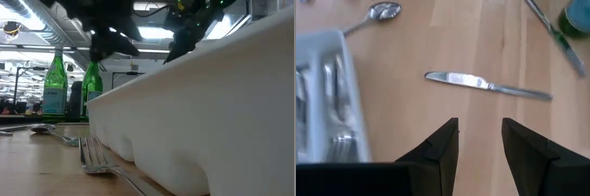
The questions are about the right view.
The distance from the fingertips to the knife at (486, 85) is 21 cm.
